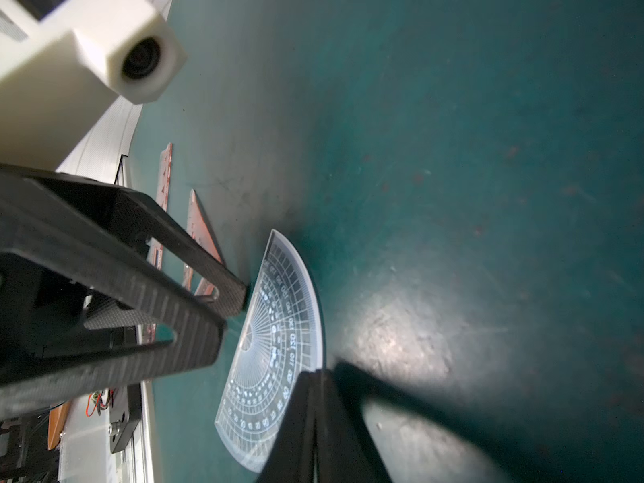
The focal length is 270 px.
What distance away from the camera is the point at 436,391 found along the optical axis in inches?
2.95

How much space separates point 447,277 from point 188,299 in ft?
0.26

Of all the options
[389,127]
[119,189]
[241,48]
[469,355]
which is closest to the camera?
[469,355]

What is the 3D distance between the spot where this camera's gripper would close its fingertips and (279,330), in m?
0.03

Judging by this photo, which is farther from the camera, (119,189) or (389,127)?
(119,189)

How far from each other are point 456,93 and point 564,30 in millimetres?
24

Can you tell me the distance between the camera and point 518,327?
0.07m

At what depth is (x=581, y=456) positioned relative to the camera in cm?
5.7

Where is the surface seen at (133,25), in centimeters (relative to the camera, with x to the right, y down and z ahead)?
(-6.0, -6.4, 8.1)

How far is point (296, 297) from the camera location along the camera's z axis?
11.1cm

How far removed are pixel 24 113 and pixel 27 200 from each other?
0.146 feet

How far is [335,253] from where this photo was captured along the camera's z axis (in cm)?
10.2

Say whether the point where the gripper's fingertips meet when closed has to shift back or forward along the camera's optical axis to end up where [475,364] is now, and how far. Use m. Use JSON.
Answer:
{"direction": "back", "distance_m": 0.025}

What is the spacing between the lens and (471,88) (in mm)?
77

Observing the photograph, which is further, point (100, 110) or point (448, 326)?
point (100, 110)

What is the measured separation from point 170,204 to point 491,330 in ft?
0.83

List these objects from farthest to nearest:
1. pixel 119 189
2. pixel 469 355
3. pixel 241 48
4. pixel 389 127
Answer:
pixel 241 48 → pixel 119 189 → pixel 389 127 → pixel 469 355

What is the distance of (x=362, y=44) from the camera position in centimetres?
10.5

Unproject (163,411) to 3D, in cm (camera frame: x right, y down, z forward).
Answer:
(-11.8, 11.7, 19.5)

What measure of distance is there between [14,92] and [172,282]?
2.92 inches

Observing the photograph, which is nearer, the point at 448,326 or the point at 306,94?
the point at 448,326

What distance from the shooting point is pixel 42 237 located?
65mm

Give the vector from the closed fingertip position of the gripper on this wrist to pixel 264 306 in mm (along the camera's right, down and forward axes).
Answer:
(-27, -21, 30)

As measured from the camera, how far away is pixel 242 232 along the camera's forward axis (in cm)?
15.0

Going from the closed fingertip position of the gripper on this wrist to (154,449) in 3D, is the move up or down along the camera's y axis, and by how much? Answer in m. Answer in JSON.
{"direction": "down", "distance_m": 0.095}

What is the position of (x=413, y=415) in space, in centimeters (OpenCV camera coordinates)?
(2.5, 4.5, 7.8)
